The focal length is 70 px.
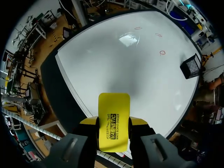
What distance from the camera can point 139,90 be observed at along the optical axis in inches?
8.37

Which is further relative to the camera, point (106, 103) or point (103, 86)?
point (103, 86)

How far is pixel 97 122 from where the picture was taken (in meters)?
0.086

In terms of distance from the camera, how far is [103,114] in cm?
9.6

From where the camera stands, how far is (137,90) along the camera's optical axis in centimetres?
21.3

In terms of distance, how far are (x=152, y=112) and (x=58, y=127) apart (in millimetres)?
1369

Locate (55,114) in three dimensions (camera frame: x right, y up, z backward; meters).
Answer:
(-0.228, -0.110, -0.206)

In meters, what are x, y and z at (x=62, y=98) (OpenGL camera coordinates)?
(-0.184, -0.047, -0.213)

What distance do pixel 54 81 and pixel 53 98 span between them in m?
0.067

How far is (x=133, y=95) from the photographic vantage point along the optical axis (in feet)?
0.691

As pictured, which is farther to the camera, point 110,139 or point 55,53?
point 55,53

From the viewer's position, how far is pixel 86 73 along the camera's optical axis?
0.735 feet

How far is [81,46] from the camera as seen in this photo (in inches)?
9.54

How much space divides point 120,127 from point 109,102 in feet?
0.134

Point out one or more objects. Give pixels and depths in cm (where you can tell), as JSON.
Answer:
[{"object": "mesh holder", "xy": [191, 66]}, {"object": "yellow eraser", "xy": [114, 111], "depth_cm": 9.8}]

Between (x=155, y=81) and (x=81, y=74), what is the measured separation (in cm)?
24.5

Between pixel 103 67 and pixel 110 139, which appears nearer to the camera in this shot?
pixel 110 139

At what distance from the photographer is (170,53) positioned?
23.3 centimetres
